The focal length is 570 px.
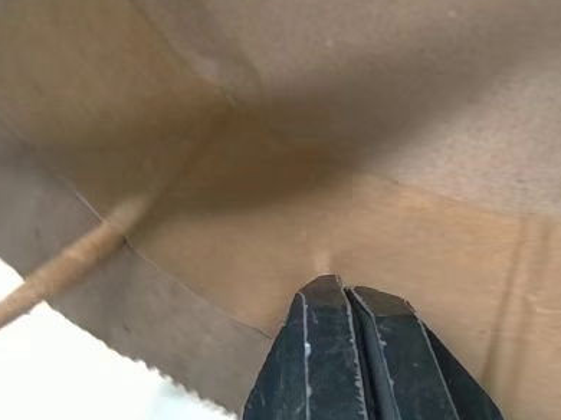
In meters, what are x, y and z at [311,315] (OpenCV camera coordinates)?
(0.004, 0.014, 0.075)

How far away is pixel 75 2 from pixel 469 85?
0.079 m

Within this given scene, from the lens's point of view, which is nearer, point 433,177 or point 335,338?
point 335,338

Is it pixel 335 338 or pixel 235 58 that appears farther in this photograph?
pixel 235 58

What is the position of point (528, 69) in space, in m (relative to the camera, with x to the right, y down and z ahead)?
(0.049, -0.027, 0.110)

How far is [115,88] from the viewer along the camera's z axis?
0.370 feet

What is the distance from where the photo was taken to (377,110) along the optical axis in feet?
0.385

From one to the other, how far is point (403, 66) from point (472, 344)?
0.056m

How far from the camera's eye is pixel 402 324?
0.246ft

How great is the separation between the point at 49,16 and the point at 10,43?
0.010m

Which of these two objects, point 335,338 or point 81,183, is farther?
point 81,183

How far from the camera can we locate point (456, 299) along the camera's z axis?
108mm

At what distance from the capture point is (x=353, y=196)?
0.120 m

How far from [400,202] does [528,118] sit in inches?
1.18

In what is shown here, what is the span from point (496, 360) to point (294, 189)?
0.052 metres

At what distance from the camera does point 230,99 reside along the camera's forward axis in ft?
0.408

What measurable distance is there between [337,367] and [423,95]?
68 mm

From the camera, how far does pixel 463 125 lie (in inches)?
4.50

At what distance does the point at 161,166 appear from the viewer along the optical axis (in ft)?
0.380

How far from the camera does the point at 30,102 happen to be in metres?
0.104

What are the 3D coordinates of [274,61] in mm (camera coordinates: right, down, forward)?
(-1, -31, 120)
